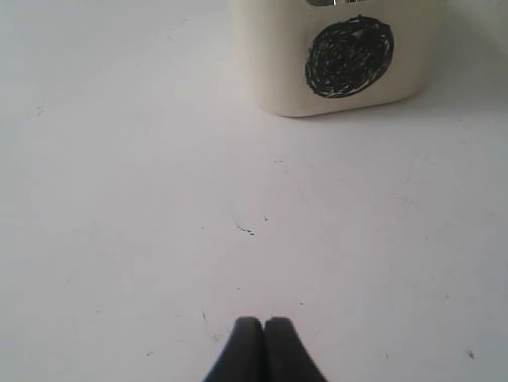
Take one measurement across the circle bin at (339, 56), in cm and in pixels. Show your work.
True size: about 14.2 cm
Opposite edges: (241, 58), (430, 58)
Size in pixels = 430 - 241 = 189 px
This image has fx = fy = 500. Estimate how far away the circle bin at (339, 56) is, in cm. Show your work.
Depth = focal length * true size / size in pixels = 500 * 14.2 / 189 = 37.6 cm
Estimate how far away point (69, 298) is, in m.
0.285
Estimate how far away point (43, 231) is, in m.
0.330
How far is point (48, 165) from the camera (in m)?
0.386
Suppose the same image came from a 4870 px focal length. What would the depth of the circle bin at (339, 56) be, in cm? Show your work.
Depth = focal length * true size / size in pixels = 4870 * 14.2 / 189 = 365.9 cm
